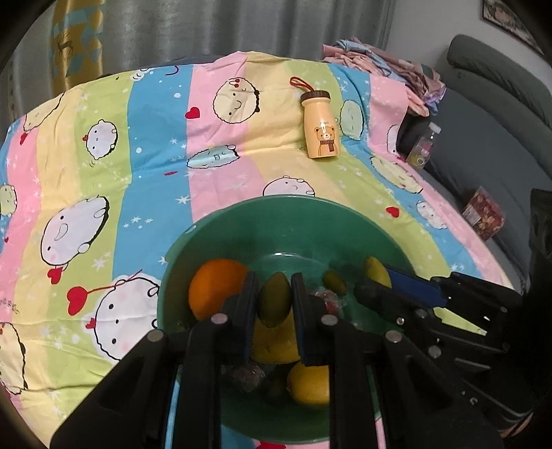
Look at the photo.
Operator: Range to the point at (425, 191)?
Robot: 43.4cm.
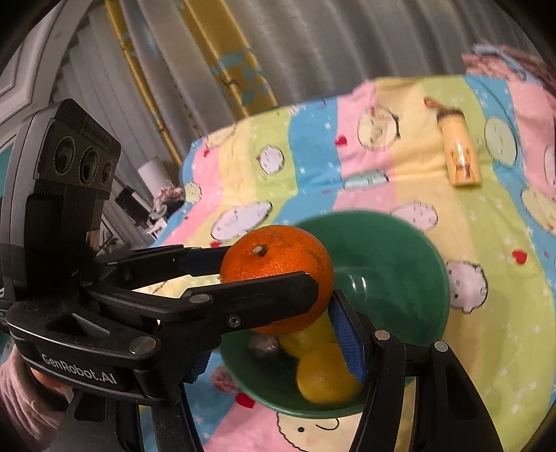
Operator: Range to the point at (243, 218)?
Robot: 50.9cm.
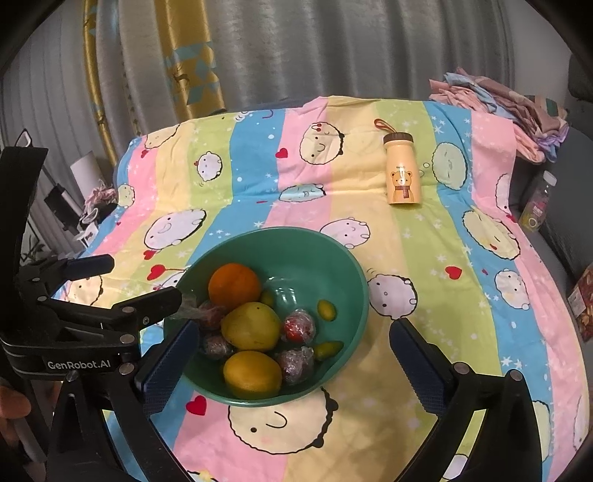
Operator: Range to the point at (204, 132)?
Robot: 48.9cm.
